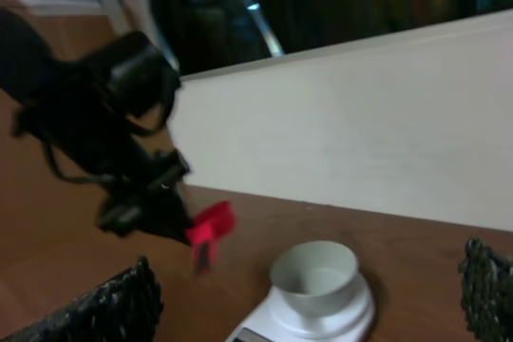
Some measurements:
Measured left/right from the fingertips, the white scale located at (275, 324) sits 3.5 centimetres to the left.
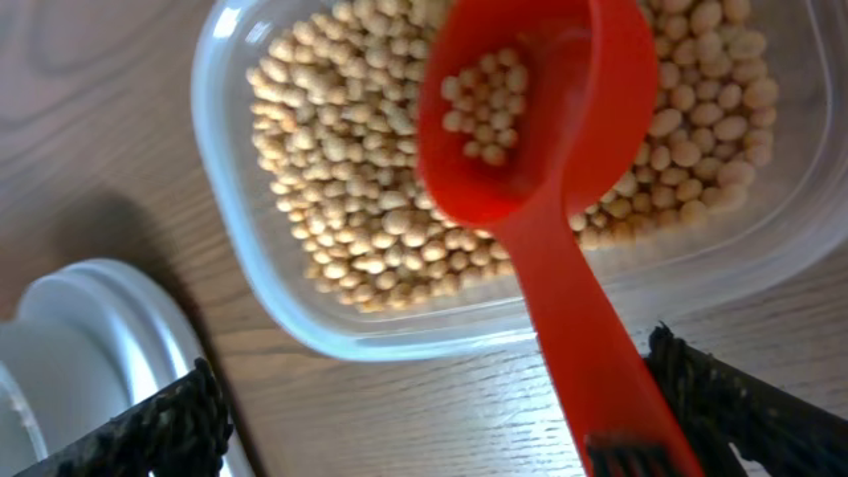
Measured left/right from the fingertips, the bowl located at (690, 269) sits 5.9 centimetres to the right.
